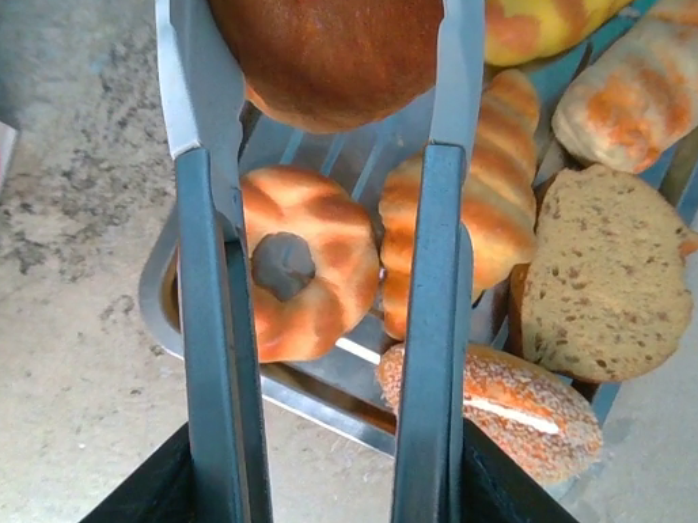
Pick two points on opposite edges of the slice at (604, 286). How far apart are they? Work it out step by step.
Physical size ≈ 10.7 cm
Edges: (571, 377), (643, 182)
Size in pixels = √((643 − 571)² + (377 − 182)²) = 208 px
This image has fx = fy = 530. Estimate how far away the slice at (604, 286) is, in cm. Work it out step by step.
Distance from the camera = focal length × physical size / size in pixels = 530 × 10.7 / 208 = 27.3 cm
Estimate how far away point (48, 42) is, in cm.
30.7
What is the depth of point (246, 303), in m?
0.102
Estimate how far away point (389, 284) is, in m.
0.278
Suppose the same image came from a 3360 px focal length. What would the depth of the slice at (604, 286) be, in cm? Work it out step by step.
Distance from the camera = focal length × physical size / size in pixels = 3360 × 10.7 / 208 = 172.8 cm
